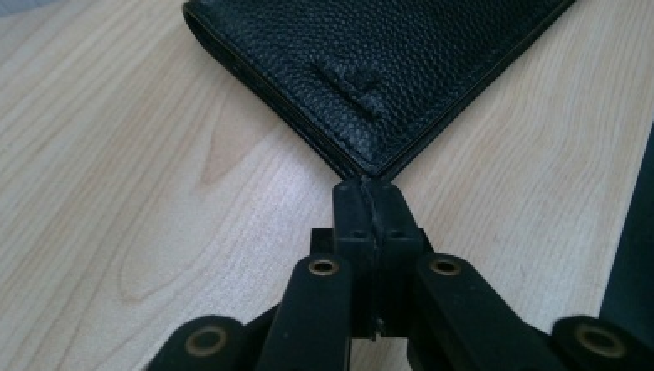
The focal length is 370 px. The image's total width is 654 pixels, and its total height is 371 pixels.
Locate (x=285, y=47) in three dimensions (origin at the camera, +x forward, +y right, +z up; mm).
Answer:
(121, -14, 46)

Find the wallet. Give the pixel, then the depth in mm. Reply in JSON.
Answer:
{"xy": [389, 56], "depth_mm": 123}

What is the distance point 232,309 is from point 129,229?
42 millimetres

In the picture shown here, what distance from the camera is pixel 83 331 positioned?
0.103m

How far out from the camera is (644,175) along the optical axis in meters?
0.128

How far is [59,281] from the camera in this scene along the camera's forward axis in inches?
4.23

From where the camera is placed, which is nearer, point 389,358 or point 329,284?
point 329,284

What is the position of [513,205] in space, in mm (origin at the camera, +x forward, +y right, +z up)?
(122, 63, -7)

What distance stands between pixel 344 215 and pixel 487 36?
0.093 metres

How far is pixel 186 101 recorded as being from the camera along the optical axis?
131 millimetres

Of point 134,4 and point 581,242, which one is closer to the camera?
point 581,242

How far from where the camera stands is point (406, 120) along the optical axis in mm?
116

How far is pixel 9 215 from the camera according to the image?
114 mm

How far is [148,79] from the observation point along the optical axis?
13.3 cm

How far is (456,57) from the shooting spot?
4.95 inches

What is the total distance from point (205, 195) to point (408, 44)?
8.5 centimetres

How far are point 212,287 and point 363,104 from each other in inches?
2.87

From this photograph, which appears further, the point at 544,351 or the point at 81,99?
the point at 81,99
